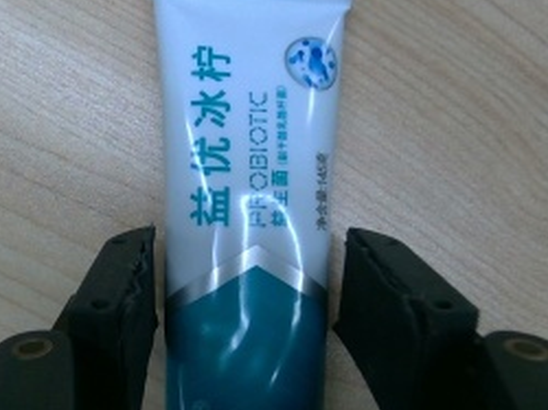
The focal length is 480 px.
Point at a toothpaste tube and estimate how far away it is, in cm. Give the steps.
Location: (250, 25)
Edge pixels: (167, 234), (327, 234)
Span in the image = 327 − 167 = 160 px
Real span ≈ 2.9 cm
Depth = focal length × real span ÷ span in the image = 480 × 2.9 ÷ 160 = 8.7 cm
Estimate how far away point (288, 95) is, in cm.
8.6
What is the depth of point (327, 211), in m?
0.088
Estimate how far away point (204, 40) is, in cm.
8.5
